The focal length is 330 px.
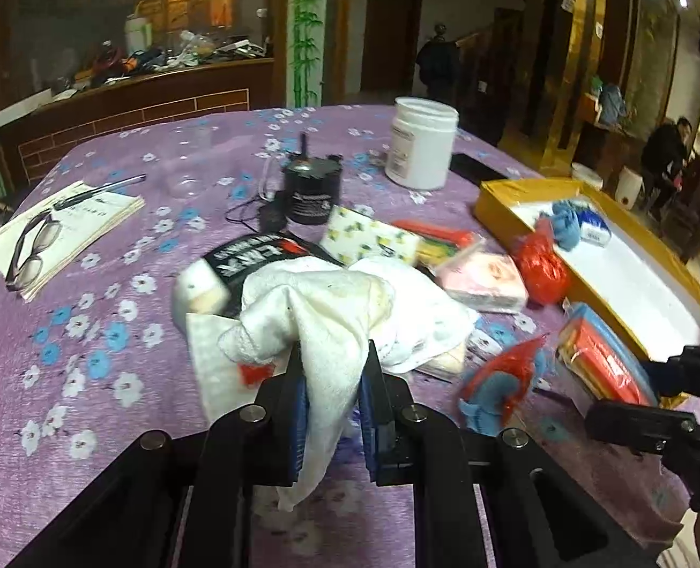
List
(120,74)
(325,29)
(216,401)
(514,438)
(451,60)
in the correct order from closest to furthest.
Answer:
(514,438)
(216,401)
(120,74)
(325,29)
(451,60)

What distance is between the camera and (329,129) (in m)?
0.52

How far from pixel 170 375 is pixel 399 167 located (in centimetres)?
32.1

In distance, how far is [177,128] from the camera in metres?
0.49

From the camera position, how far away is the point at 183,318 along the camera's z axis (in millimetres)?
187

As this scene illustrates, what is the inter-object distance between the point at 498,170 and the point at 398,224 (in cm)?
29.0

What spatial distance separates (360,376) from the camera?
0.326 feet

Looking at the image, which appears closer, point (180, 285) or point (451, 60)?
point (180, 285)

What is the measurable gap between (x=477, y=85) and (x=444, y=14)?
1783 mm

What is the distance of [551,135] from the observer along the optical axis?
159.3cm

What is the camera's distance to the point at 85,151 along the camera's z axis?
42.0cm

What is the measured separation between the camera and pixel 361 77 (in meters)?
3.75

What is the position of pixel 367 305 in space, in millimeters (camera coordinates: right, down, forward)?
(6, 8, 116)

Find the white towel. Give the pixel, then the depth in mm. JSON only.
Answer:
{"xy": [343, 320], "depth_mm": 107}

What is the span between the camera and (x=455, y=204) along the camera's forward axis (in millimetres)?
353

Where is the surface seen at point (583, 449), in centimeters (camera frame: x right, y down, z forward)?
(15.3, 11.0, 15.5)

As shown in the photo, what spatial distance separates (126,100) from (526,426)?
119.4 centimetres

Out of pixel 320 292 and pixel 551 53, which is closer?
pixel 320 292
